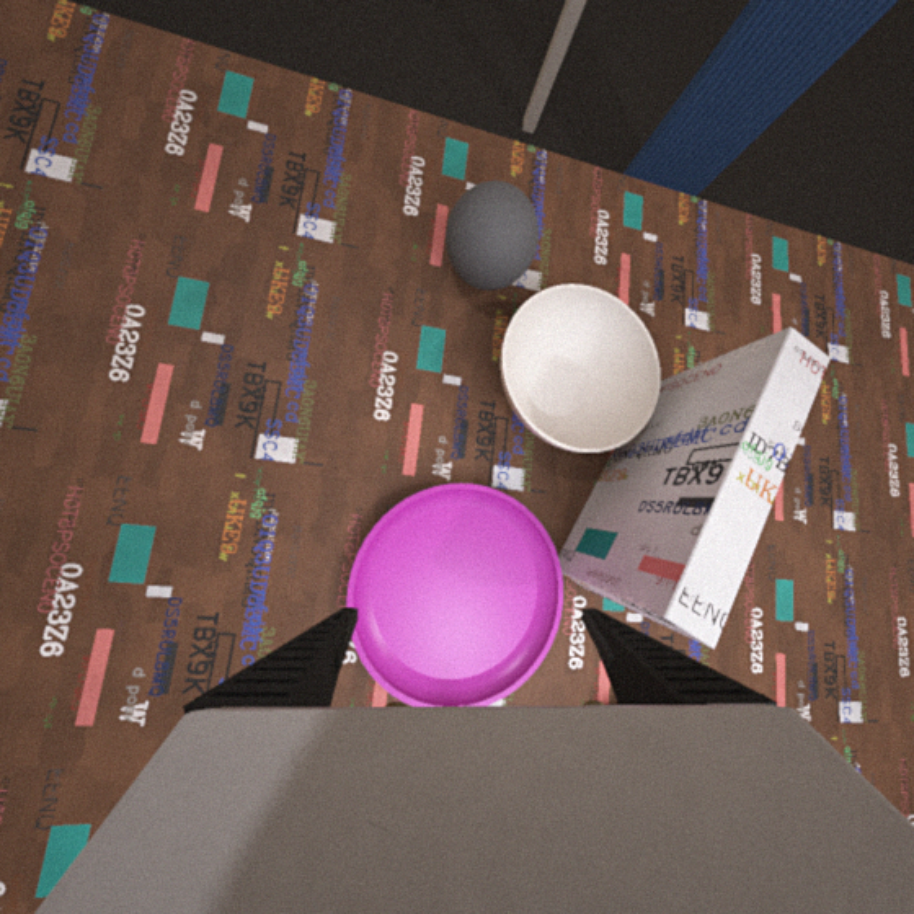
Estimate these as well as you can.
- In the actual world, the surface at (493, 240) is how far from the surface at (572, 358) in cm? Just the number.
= 11.2
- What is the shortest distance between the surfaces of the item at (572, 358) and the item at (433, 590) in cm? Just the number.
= 4.7
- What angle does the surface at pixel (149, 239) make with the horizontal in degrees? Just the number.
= 0
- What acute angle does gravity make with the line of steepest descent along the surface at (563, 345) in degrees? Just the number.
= 55
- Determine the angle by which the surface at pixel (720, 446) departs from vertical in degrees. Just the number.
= 0
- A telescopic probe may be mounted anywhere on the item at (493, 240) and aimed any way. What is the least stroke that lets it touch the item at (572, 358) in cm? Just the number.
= 2.1
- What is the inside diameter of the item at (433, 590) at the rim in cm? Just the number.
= 14.4
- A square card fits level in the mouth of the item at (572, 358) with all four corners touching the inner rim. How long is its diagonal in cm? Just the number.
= 11.7
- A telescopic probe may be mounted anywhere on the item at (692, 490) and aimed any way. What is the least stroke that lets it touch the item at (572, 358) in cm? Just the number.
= 1.0
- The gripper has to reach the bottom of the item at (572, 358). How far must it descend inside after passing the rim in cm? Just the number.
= 4.1
